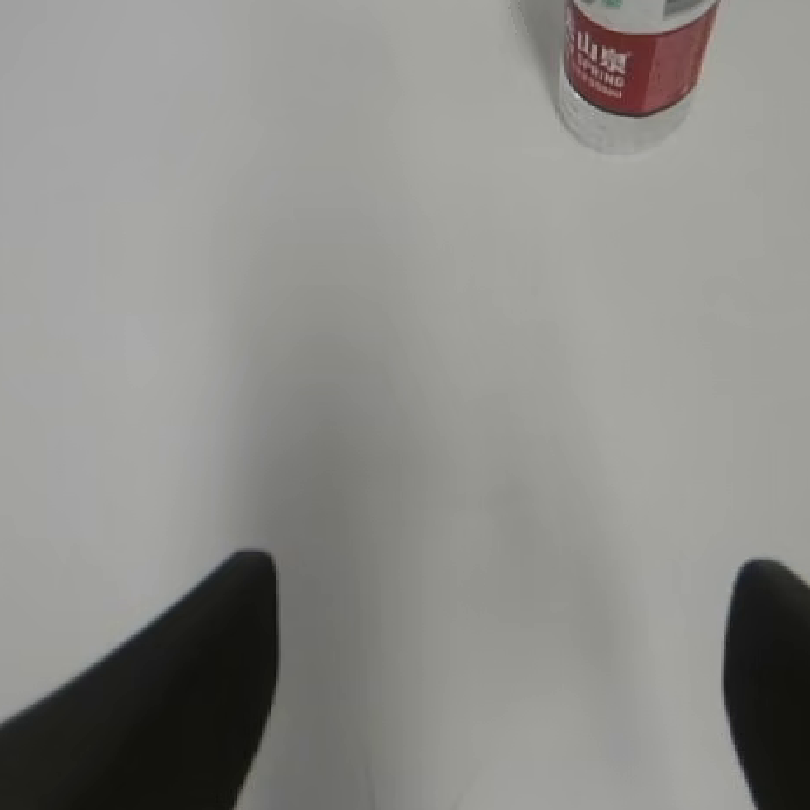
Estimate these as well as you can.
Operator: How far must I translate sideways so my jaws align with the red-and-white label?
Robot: right: 5.0 cm
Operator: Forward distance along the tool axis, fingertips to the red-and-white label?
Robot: around 27.2 cm
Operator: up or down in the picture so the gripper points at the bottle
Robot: up
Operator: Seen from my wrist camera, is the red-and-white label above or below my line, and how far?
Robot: up: 6.2 cm
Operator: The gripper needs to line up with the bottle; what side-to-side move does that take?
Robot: right: 5.0 cm
